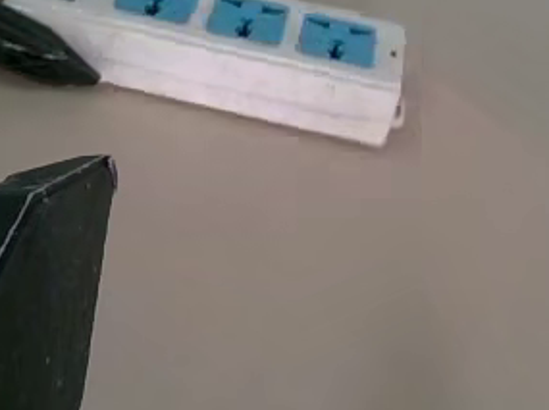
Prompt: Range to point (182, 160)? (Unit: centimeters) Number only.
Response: 33.5

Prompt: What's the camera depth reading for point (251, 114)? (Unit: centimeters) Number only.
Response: 35.1

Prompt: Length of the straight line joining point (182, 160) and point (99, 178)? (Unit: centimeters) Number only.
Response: 23.8

